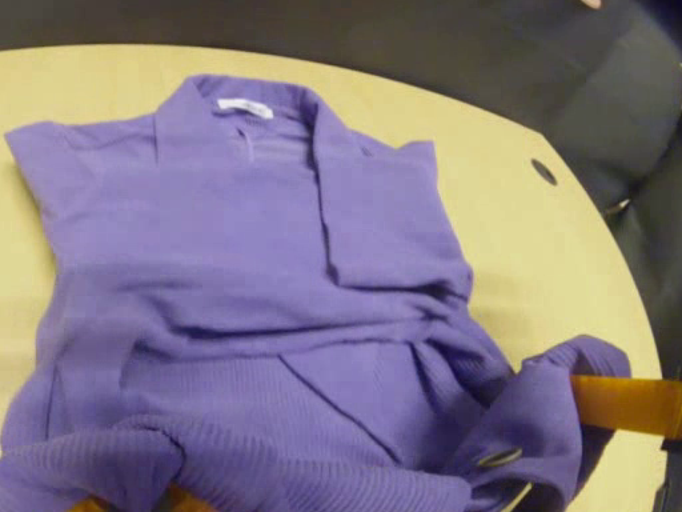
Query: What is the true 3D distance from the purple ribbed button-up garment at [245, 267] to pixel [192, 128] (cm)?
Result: My estimate is 16.7 centimeters.
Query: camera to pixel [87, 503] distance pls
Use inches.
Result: That's 3.8 inches.
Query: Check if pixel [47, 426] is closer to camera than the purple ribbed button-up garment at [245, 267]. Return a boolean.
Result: True
